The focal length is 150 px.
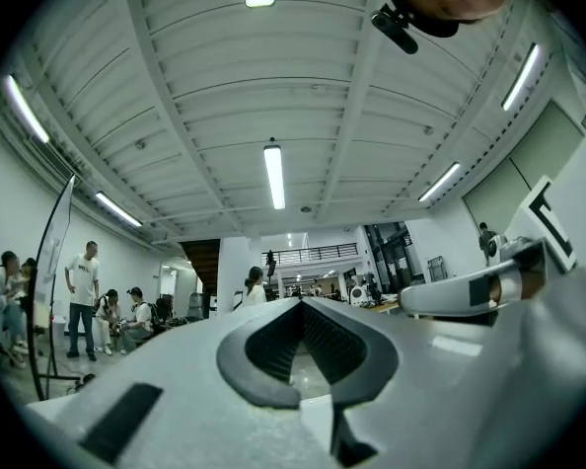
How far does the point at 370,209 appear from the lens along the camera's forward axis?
3.476 m

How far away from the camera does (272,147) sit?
139.9cm

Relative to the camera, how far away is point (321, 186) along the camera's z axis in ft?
8.107

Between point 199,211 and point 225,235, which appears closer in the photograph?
point 199,211

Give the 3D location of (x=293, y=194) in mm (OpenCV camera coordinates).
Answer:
(8, -729, 2613)

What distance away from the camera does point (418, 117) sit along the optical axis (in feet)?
4.031

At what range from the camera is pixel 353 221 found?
11.490ft

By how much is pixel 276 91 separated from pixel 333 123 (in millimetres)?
741

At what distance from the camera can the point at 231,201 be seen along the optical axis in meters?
2.622

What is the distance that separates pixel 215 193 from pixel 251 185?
0.578 m

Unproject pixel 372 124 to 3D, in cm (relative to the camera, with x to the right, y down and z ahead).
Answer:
(98.2, -135.6, 143.7)

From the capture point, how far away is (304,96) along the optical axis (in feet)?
3.735

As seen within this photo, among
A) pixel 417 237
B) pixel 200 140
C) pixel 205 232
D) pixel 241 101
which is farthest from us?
pixel 417 237

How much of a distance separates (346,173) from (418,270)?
5.323 metres

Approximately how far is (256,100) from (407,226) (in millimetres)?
6076

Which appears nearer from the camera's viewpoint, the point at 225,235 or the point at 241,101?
the point at 241,101

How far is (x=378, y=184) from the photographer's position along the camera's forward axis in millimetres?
2544

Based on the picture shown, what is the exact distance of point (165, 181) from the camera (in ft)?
6.181

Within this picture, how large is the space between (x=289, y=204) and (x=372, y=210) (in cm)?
224.0

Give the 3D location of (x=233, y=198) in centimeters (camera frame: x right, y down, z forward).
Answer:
(-108.5, -63.7, 255.4)

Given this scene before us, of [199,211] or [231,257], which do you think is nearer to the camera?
[199,211]

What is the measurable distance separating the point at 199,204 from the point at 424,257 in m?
6.626

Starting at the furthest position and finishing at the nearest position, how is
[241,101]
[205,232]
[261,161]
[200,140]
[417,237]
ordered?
[417,237], [205,232], [261,161], [200,140], [241,101]
